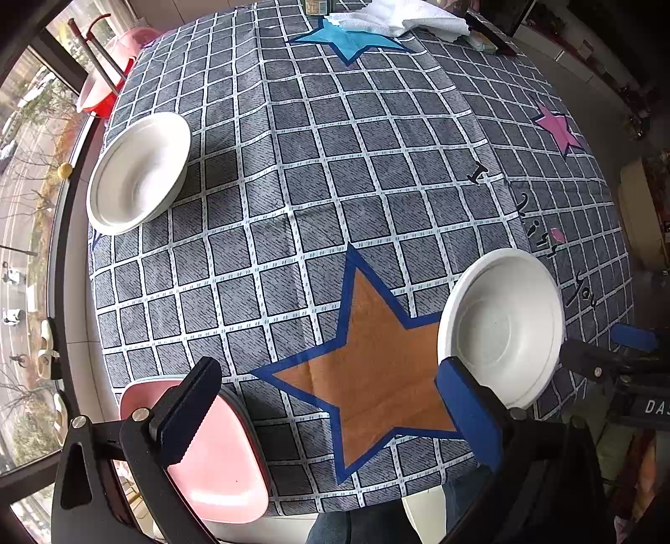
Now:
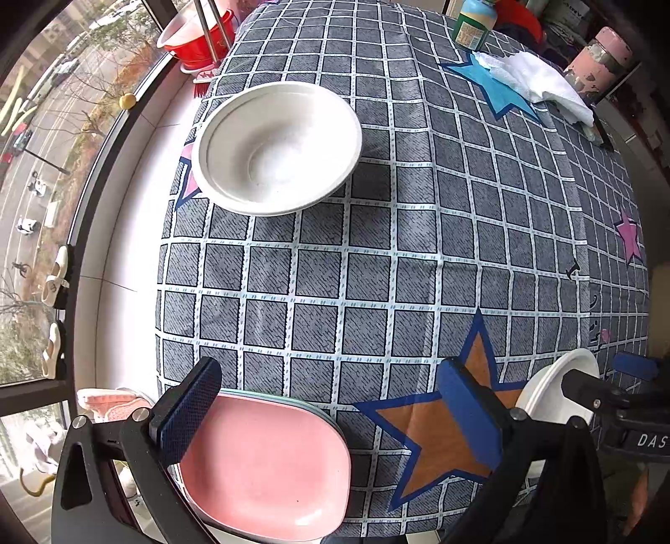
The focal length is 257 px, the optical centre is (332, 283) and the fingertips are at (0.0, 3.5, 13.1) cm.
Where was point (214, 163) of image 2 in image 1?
[102, 206]
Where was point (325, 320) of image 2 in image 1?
[204, 300]
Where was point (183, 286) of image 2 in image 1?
[107, 307]
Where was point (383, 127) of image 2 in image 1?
[229, 119]
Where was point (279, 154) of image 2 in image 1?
[150, 178]
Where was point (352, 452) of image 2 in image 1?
[266, 423]
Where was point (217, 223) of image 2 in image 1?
[119, 249]
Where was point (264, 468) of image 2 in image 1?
[200, 453]
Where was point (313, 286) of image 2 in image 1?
[189, 273]
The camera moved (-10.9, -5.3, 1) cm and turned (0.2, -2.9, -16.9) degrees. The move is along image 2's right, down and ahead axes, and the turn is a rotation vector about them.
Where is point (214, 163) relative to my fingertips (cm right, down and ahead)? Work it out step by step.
Match in image 1: (102, 206)
Lens distortion: too large to triangulate
Depth ≈ 19.2 cm
Right of the camera ≈ -10.5 cm
Down from the camera ≈ -10.5 cm
Offset = (right, down, depth) − fingertips = (-10.5, -10.5, 19.2) − (0.0, 3.5, 13.1) = (-10.5, -14.0, 6.1) cm
If I closed now, would that point be between the fingertips? no
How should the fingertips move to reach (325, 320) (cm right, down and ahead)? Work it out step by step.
Match in image 1: (204, 300)
Lens distortion: too large to triangulate
Depth ≈ 22.9 cm
Right of the camera = (x − centre x) × depth ÷ focal length = (325 − 332) × 22.9 ÷ 257 = -0.6 cm
Down from the camera = (y − centre y) × depth ÷ focal length = (320 − 283) × 22.9 ÷ 257 = 3.3 cm
Offset = (right, down, depth) − fingertips = (-0.6, 3.3, 22.9) − (0.0, 3.5, 13.1) = (-0.6, -0.2, 9.8) cm
If I closed now, would that point be between the fingertips? no
